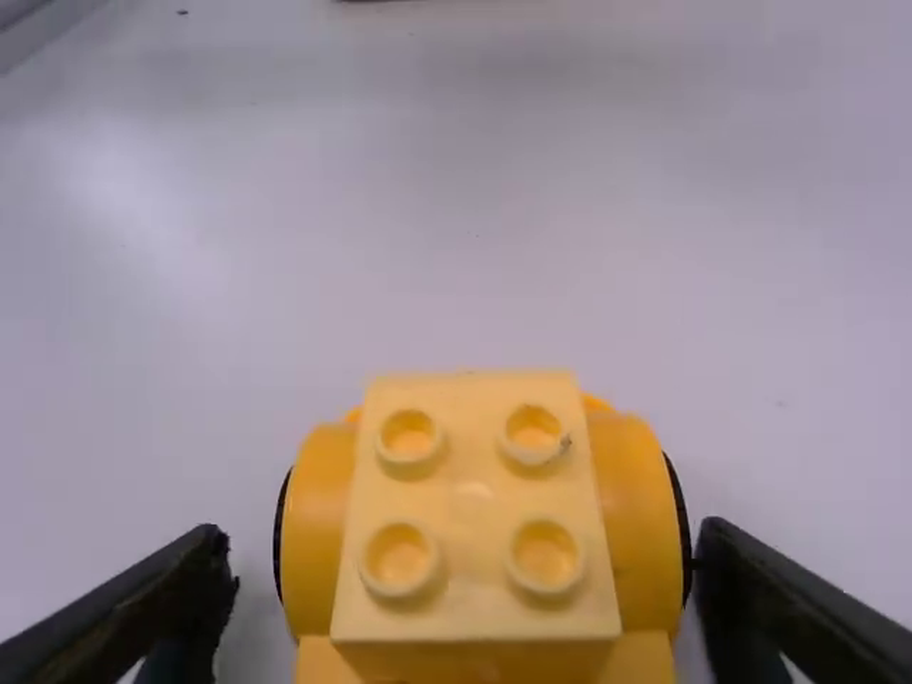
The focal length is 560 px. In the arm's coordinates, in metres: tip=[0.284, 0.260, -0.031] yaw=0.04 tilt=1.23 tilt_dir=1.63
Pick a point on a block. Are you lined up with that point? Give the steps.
Block: pixel (476, 563)
Going straight down, the gripper lands at: (461, 553)
Offset right in the picture ≈ 0.003 m
Offset up in the picture ≈ -0.014 m
Picture right, in the arm's axes = (cos(yaw), sin(yaw)) = (cos(0.04), sin(0.04)) = (0.999, 0.040)
Picture up, in the arm's axes = (-sin(yaw), cos(yaw)) = (-0.040, 0.999)
Move = offset right * picture right + offset up * picture up = 0.003 * (0.999, 0.040) + (-0.014) * (-0.040, 0.999) = (0.004, -0.014) m
New position = tip + move = (0.284, 0.260) + (0.004, -0.014) = (0.288, 0.246) m
Distance to move = sqrt(0.004^2 + (-0.014)^2) = 0.015 m
Lined up (within 0.02 m)? 0.015 < 0.02, so yes
